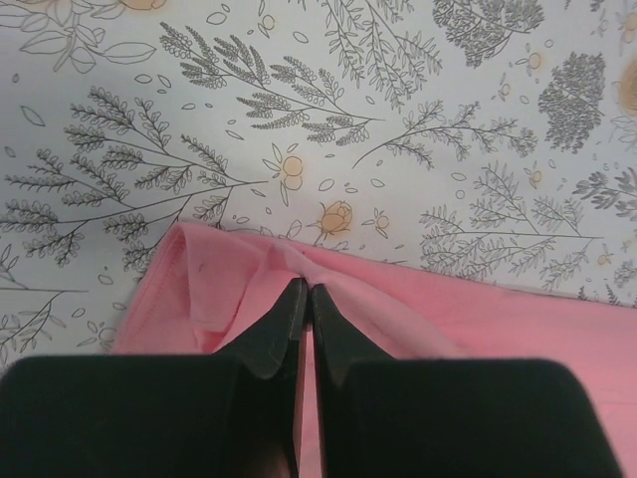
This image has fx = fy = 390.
**Question:** camera to the cloth located at 398,299 distance pls
Answer in inches.
**Answer:** About 9.5 inches

**Question:** what's the real distance the cloth located at 398,299 to the point at 414,149
Answer in inches.
**Answer:** About 3.6 inches

**Question:** Camera distance of the point at 66,292 (inches)?
**Answer:** About 7.2 inches

**Question:** Distance, the point at 625,271 to the point at 411,120 (inches)?
**Answer:** About 9.6 inches

**Question:** whats closer to the camera the point at 619,386 or the point at 414,149
**Answer:** The point at 414,149

**Question:** In terms of distance from the camera, by what margin does the point at 439,198 exceed the point at 128,269 (inches)?
**Answer:** About 1.9 inches

**Question:** Depth of the point at 625,271 from the viewer (inches)?
**Answer:** About 12.5 inches

**Question:** what depth is the point at 411,120 at
Answer in inches.
**Answer:** About 8.5 inches

